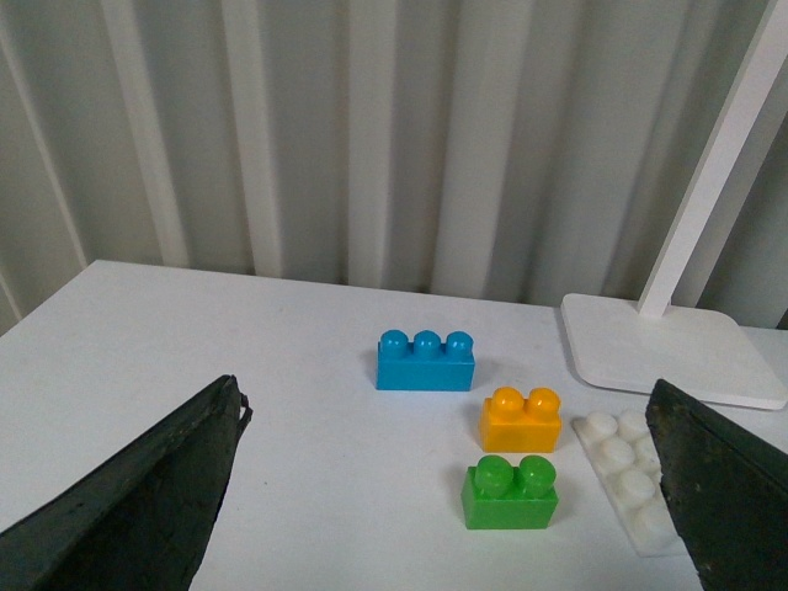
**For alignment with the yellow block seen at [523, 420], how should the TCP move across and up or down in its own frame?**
Move 103mm right and 234mm down to align with the yellow block seen at [523, 420].

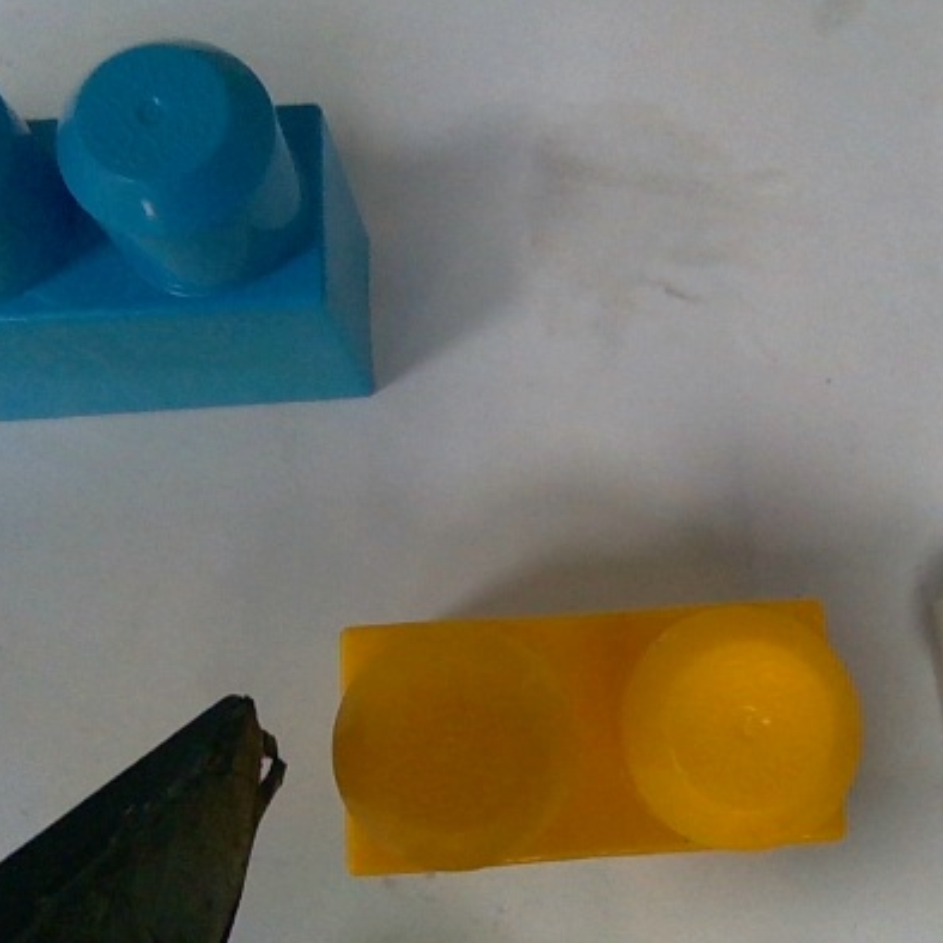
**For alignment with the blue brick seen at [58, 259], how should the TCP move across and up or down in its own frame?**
Move 76mm left and 38mm up to align with the blue brick seen at [58, 259].

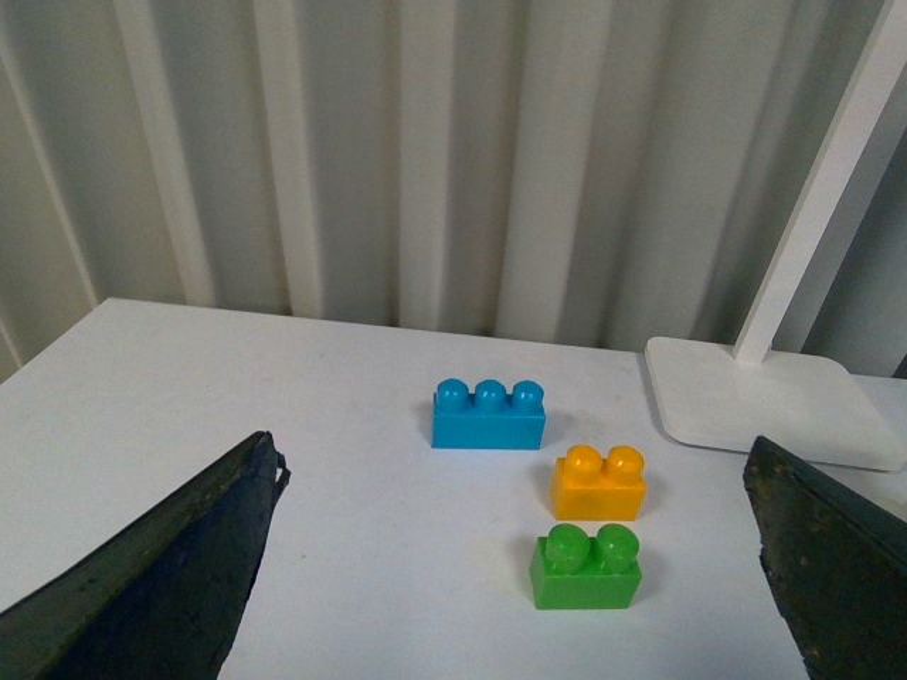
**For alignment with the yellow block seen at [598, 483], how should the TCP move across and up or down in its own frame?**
Move 100mm right and 234mm down to align with the yellow block seen at [598, 483].

